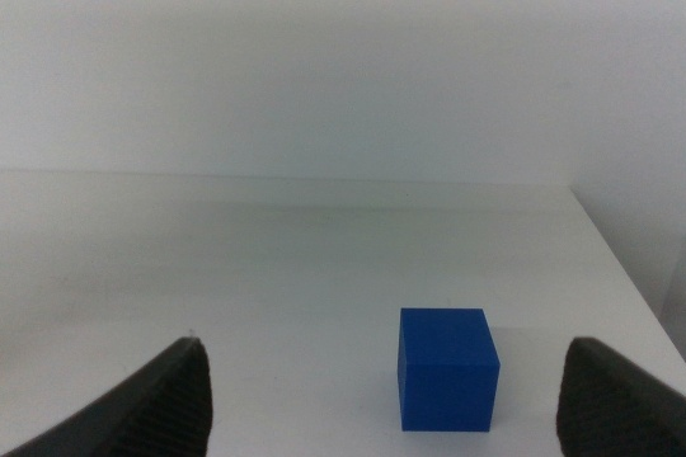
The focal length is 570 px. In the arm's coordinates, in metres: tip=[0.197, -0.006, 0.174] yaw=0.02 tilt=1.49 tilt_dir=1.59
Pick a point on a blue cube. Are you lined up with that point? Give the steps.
Blue cube: pixel (449, 368)
Where the gripper would land if lowered vertically: below the image
Offset right in the image ≈ 0.045 m
Offset up in the image ≈ 0.152 m
Image right, in the arm's axes = (cos(yaw), sin(yaw)) = (cos(0.02), sin(0.02)) = (1.000, 0.020)
Image up, in the arm's axes = (-sin(yaw), cos(yaw)) = (-0.020, 1.000)
Move = offset right × image right + offset up × image up = 0.045 × (1.000, 0.020) + 0.152 × (-0.020, 1.000) = (0.042, 0.153) m
Goal = tip + move = (0.197, -0.006) + (0.042, 0.153) = (0.239, 0.147) m
Distance to move = √(0.042² + 0.153²) = 0.159 m
Lined up (within 0.02 m)? 0.159 ≥ 0.02, so no
